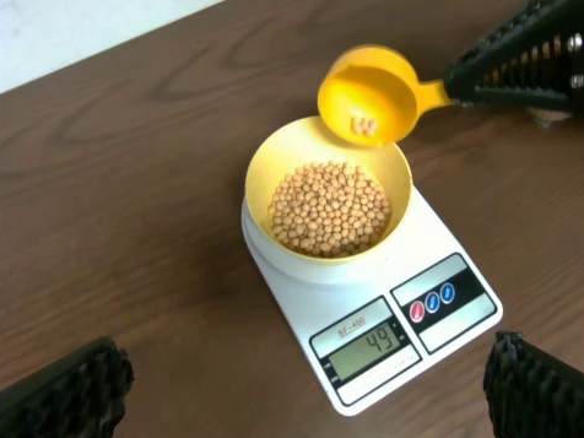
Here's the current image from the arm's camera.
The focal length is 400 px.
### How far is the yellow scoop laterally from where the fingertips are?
right 42 mm

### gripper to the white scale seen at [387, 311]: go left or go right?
right

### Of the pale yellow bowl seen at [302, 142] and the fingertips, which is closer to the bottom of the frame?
the fingertips

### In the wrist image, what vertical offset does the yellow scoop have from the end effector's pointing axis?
up 31 mm

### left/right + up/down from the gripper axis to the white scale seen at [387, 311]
right 60 mm, down 125 mm

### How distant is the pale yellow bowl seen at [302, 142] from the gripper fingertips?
around 246 mm

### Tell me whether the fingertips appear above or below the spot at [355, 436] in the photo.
above

